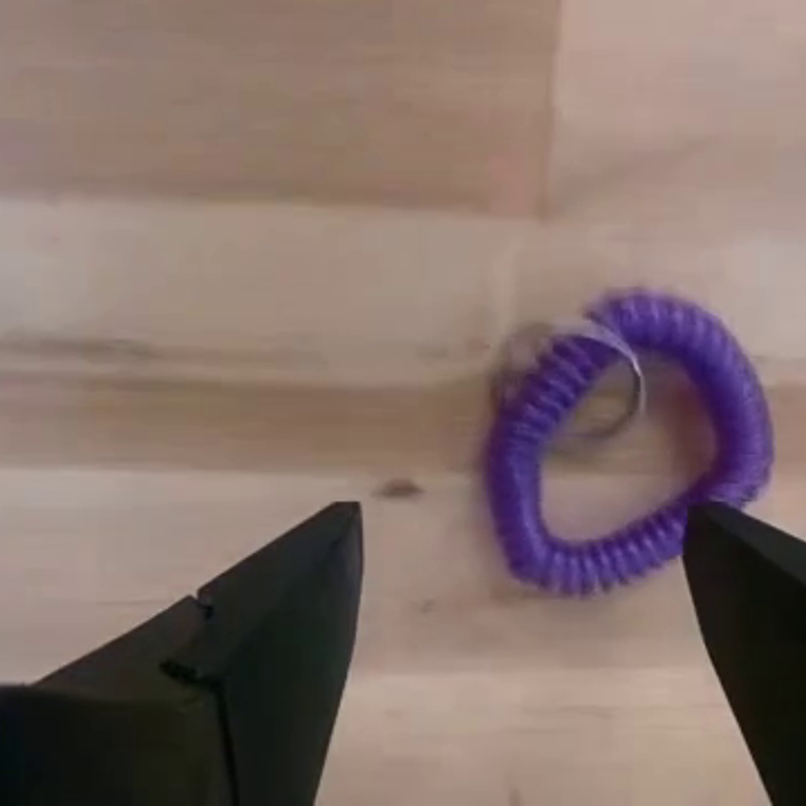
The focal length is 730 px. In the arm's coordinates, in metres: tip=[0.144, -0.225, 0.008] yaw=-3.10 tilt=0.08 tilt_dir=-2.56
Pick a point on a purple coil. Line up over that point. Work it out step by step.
Purple coil: at (661, 323)
Going straight down, the gripper lands at: (518, 470)
Error right in the image ~ 0.024 m
Error up in the image ~ 0.026 m
Image right, in the arm's axes = (cos(yaw), sin(yaw)) = (cos(-3.10), sin(-3.10)) = (-0.999, -0.042)
Image up, in the arm's axes = (-sin(yaw), cos(yaw)) = (0.042, -0.999)
Move = error right * image right + error up * image up = 0.024 * (-0.999, -0.042) + 0.026 * (0.042, -0.999) = (-0.023, -0.027) m
Goal = tip + move = (0.144, -0.225) + (-0.023, -0.027) = (0.121, -0.252) m
Distance to move = sqrt((-0.023)**2 + (-0.027)**2) = 0.035 m
Already lined up (within 0.02 m)? 0.035 >= 0.02, so no
